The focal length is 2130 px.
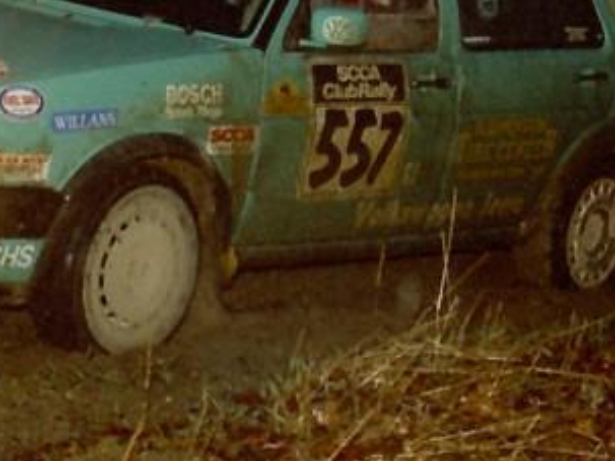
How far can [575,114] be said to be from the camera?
27.7ft

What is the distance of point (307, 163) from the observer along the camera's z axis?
24.0 feet

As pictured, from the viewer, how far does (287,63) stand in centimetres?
714

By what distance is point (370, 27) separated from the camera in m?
7.51

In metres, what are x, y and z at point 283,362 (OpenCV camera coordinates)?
(-0.08, 0.43, 6.94)

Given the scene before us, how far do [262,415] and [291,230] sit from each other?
1.51 metres

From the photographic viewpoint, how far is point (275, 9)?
716 centimetres

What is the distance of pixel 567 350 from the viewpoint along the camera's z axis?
6.66m

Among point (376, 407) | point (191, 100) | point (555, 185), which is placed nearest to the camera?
point (376, 407)

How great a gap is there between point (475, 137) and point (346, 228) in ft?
2.22

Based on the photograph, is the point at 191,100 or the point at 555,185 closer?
the point at 191,100

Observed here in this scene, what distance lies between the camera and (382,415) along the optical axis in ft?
19.3

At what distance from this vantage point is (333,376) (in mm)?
6266

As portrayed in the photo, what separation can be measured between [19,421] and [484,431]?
1314 millimetres

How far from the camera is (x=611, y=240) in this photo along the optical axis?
899cm

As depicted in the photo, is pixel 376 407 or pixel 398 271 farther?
pixel 398 271

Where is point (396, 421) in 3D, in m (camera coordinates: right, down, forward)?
(0.24, 0.51, 5.79)

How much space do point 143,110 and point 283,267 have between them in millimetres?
1070

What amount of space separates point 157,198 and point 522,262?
2297 millimetres

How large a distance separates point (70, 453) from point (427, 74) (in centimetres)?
256

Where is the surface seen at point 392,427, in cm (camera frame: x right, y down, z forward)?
(23, 53, 578)

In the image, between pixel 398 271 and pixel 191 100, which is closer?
pixel 191 100

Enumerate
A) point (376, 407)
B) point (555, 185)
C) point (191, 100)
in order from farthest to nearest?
point (555, 185), point (191, 100), point (376, 407)
